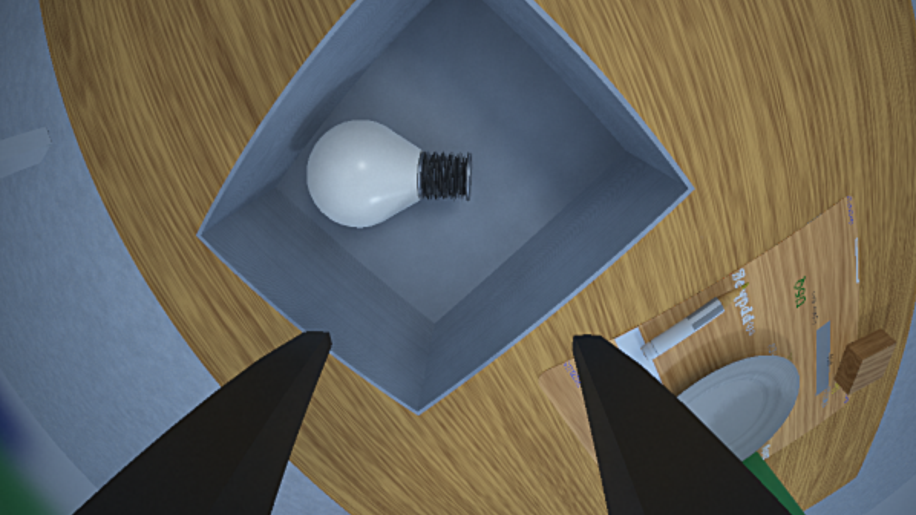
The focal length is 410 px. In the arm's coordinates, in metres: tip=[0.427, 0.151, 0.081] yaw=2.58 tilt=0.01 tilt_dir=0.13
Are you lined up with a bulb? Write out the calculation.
Bulb: at (379, 173)
Where the gripper would land: (469, 194)
Offset right in the picture ≈ -0.040 m
Offset up in the picture ≈ 0.026 m
Picture right, in the arm's axes = (cos(yaw), sin(yaw)) = (cos(2.58), sin(2.58)) = (-0.846, 0.533)
Picture up, in the arm's axes = (-sin(yaw), cos(yaw)) = (-0.533, -0.846)
Move = offset right · picture right + offset up · picture up = -0.040 · (-0.846, 0.533) + 0.026 · (-0.533, -0.846) = (0.020, -0.043) m
New position = tip + move = (0.427, 0.151) + (0.020, -0.043) = (0.447, 0.108) m
Length of the move = √(0.020² + (-0.043)²) = 0.047 m
Lined up (within 0.02 m)? 0.047 ≥ 0.02, so no
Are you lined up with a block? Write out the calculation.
Block: at (864, 360)
Where the gripper would land: (469, 194)
Offset right in the picture ≈ 0.392 m
Offset up in the picture ≈ -0.152 m
Picture right, in the arm's axes = (cos(yaw), sin(yaw)) = (cos(2.58), sin(2.58)) = (-0.846, 0.533)
Picture up, in the arm's axes = (-sin(yaw), cos(yaw)) = (-0.533, -0.846)
Move = offset right · picture right + offset up · picture up = 0.392 · (-0.846, 0.533) + (-0.152) · (-0.533, -0.846) = (-0.251, 0.338) m
New position = tip + move = (0.427, 0.151) + (-0.251, 0.338) = (0.176, 0.489) m
Length of the move = √((-0.251)² + 0.338²) = 0.421 m
Lined up (within 0.02 m)? 0.421 ≥ 0.02, so no
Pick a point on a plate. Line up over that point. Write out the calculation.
Plate: at (745, 400)
Where the gripper would land: (469, 194)
Offset right in the picture ≈ 0.256 m
Offset up in the picture ≈ -0.195 m
Picture right, in the arm's axes = (cos(yaw), sin(yaw)) = (cos(2.58), sin(2.58)) = (-0.846, 0.533)
Picture up, in the arm's axes = (-sin(yaw), cos(yaw)) = (-0.533, -0.846)
Move = offset right · picture right + offset up · picture up = 0.256 · (-0.846, 0.533) + (-0.195) · (-0.533, -0.846) = (-0.113, 0.301) m
New position = tip + move = (0.427, 0.151) + (-0.113, 0.301) = (0.314, 0.452) m
Length of the move = √((-0.113)² + 0.301²) = 0.322 m
Lined up before moving (within 0.02 m)? 0.322 ≥ 0.02, so no
